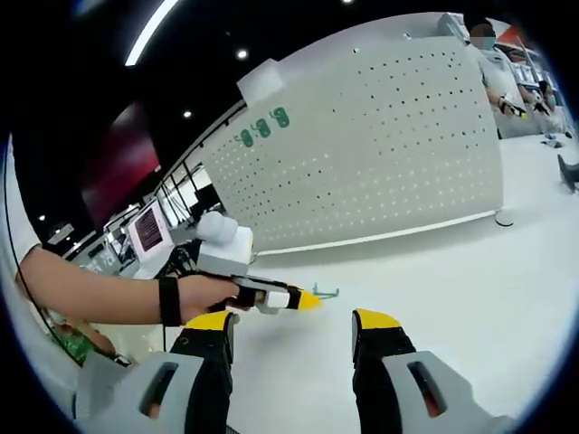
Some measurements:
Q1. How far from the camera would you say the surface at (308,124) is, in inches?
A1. ~13.2 inches

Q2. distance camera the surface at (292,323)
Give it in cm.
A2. ~28.3 centimetres

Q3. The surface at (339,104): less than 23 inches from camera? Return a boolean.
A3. true

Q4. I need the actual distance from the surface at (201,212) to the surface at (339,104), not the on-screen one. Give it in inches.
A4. ~112.3 inches

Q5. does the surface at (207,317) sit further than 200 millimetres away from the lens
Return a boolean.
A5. false

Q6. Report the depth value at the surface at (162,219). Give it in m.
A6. ~0.681 metres

